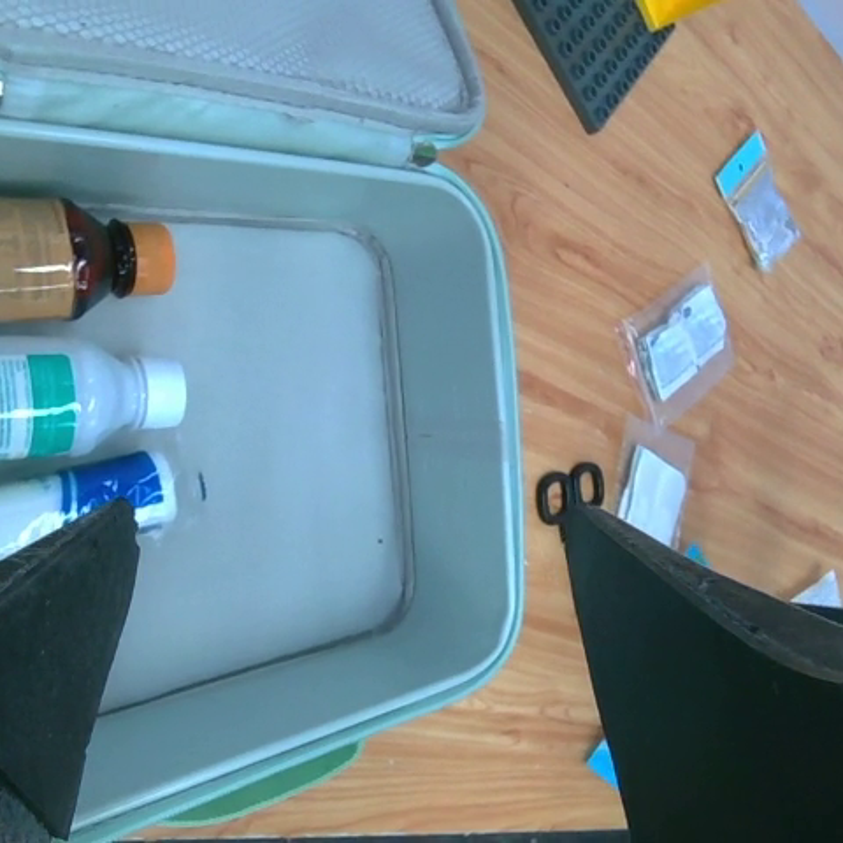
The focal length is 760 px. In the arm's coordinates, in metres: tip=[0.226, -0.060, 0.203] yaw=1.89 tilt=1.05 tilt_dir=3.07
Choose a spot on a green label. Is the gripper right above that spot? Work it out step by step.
Green label: at (51, 373)
Spot straight below the gripper: (82, 484)
Error right in the image ≈ -0.026 m
Error up in the image ≈ 0.040 m
Image right, in the arm's axes = (cos(yaw), sin(yaw)) = (cos(1.89), sin(1.89)) = (-0.314, 0.949)
Image up, in the arm's axes = (-sin(yaw), cos(yaw)) = (-0.949, -0.314)
Move = error right × image right + error up × image up = -0.026 × (-0.314, 0.949) + 0.040 × (-0.949, -0.314) = (-0.030, -0.037) m
Goal = tip + move = (0.226, -0.060) + (-0.030, -0.037) = (0.196, -0.097) m
Length of the move = √((-0.030)² + (-0.037)²) = 0.048 m
Lined up (within 0.02 m)? 0.048 ≥ 0.02, so no
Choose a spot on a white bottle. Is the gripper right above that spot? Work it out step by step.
White bottle: at (0, 396)
Spot straight below the gripper: (82, 484)
Error right in the image ≈ -0.041 m
Error up in the image ≈ 0.032 m
Image right, in the arm's axes = (cos(yaw), sin(yaw)) = (cos(1.89), sin(1.89)) = (-0.314, 0.949)
Image up, in the arm's axes = (-sin(yaw), cos(yaw)) = (-0.949, -0.314)
Move = error right × image right + error up × image up = -0.041 × (-0.314, 0.949) + 0.032 × (-0.949, -0.314) = (-0.017, -0.049) m
Goal = tip + move = (0.226, -0.060) + (-0.017, -0.049) = (0.209, -0.109) m
Length of the move = √((-0.017)² + (-0.049)²) = 0.052 m
Lined up (within 0.02 m)? 0.052 ≥ 0.02, so no
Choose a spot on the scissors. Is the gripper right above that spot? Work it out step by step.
Scissors: at (559, 482)
Spot straight below the gripper: (82, 484)
Error right in the image ≈ 0.294 m
Error up in the image ≈ 0.001 m
Image right, in the arm's axes = (cos(yaw), sin(yaw)) = (cos(1.89), sin(1.89)) = (-0.314, 0.949)
Image up, in the arm's axes = (-sin(yaw), cos(yaw)) = (-0.949, -0.314)
Move = error right × image right + error up × image up = 0.294 × (-0.314, 0.949) + 0.001 × (-0.949, -0.314) = (-0.093, 0.279) m
Goal = tip + move = (0.226, -0.060) + (-0.093, 0.279) = (0.133, 0.219) m
Length of the move = √((-0.093)² + 0.279²) = 0.294 m
Lined up (within 0.02 m)? 0.294 ≥ 0.02, so no
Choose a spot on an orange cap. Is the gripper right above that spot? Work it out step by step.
Orange cap: at (150, 232)
Spot straight below the gripper: (82, 484)
Error right in the image ≈ 0.010 m
Error up in the image ≈ 0.097 m
Image right, in the arm's axes = (cos(yaw), sin(yaw)) = (cos(1.89), sin(1.89)) = (-0.314, 0.949)
Image up, in the arm's axes = (-sin(yaw), cos(yaw)) = (-0.949, -0.314)
Move = error right × image right + error up × image up = 0.010 × (-0.314, 0.949) + 0.097 × (-0.949, -0.314) = (-0.095, -0.021) m
Goal = tip + move = (0.226, -0.060) + (-0.095, -0.021) = (0.131, -0.081) m
Length of the move = √((-0.095)² + (-0.021)²) = 0.097 m
Lined up (within 0.02 m)? 0.097 ≥ 0.02, so no
